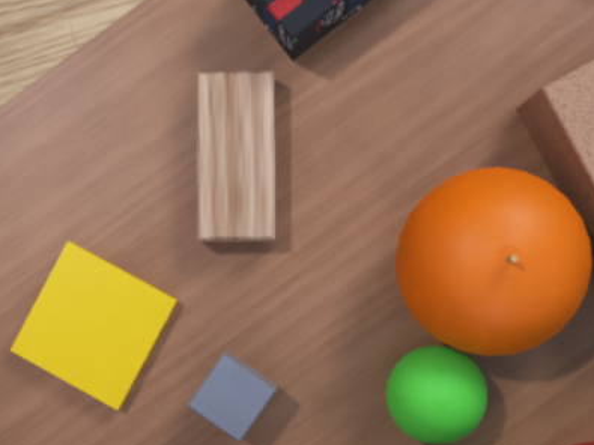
Question: Please tell me the depth of the tile at (93,325) as seen from the camera.
Answer: ~18.5 in

Question: What's the depth to the cube at (232,396)?
Answer: ~17.7 in

Question: how far is point (545,206) from the tile at (93,325) in real life
Answer: ~8.0 in

Question: Tell me the distance between the camera and point (158,167).
Answer: ~19.1 in

Question: Kindly provide the distance between the cube at (232,396) and point (223,66).
Answer: ~6.0 in

Question: From this vantage point, how far off is point (223,66)?
Answer: ~19.2 in

Question: Estimate how far from the lens point (545,206) is.
Answer: ~16.4 in

